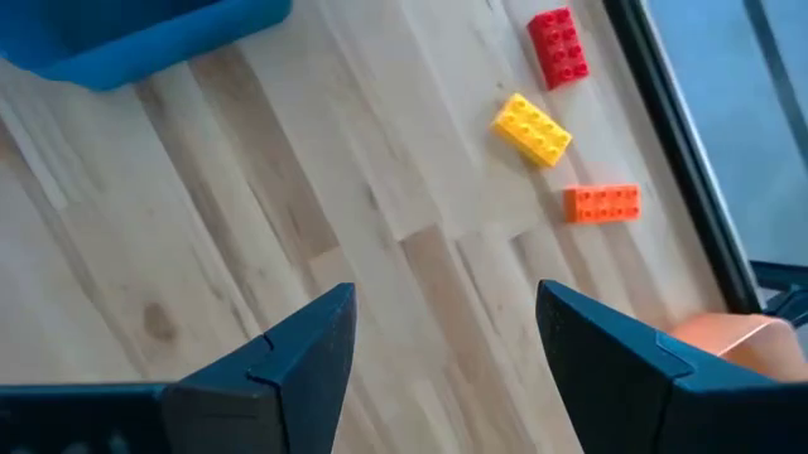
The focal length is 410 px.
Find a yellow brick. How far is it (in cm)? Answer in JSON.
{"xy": [523, 125], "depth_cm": 34.9}
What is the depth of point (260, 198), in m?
0.33
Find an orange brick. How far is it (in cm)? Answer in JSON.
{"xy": [599, 203], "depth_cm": 36.6}
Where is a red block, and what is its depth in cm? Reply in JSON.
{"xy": [551, 27], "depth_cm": 35.7}
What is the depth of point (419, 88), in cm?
35.5
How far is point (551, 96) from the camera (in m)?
0.38
